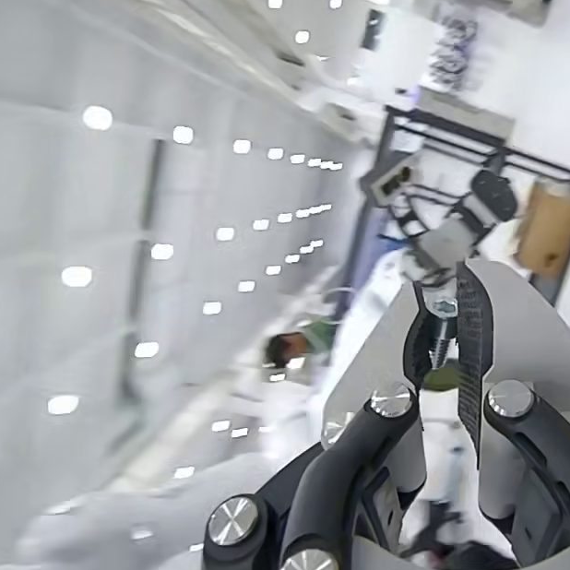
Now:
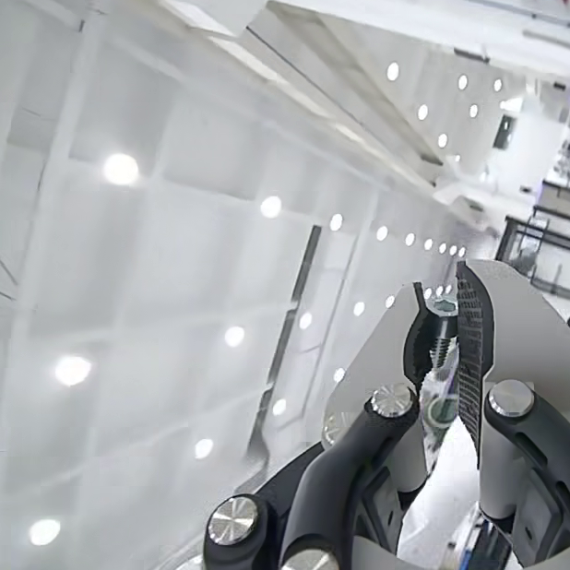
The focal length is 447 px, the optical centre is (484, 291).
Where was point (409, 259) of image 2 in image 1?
[278, 176]
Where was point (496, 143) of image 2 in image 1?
[364, 42]
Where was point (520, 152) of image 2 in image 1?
[391, 53]
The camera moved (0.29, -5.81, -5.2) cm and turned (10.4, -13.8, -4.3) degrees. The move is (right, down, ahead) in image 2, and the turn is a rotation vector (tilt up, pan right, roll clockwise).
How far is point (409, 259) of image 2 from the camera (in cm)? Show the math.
Same point in image 1: (278, 176)
Lens distortion: small
Corrected for the turn = (278, 176) rotated by (-10.4, 13.8, 4.3) degrees = (407, 255)
Disparity in y = 255 − 259 = -4 px, too small to triangulate
Depth by eye ≈ 637.9 cm
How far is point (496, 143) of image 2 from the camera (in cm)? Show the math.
Same point in image 1: (364, 42)
Lens distortion: too large to triangulate
Depth by eye ≈ 599.8 cm
